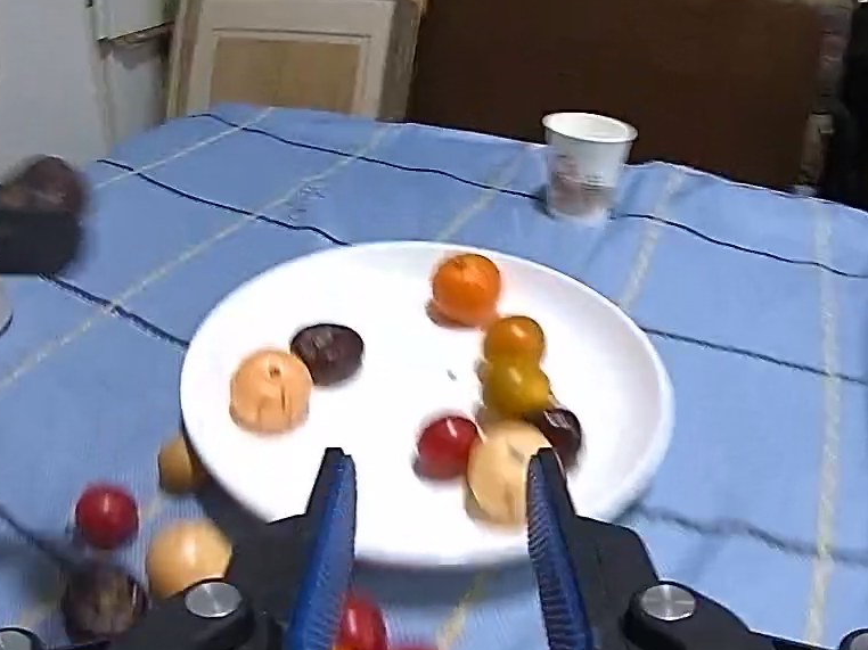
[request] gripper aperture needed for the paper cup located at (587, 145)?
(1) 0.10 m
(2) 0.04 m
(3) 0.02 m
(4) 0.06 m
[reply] (4) 0.06 m
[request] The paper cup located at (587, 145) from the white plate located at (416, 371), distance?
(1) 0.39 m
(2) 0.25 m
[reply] (2) 0.25 m
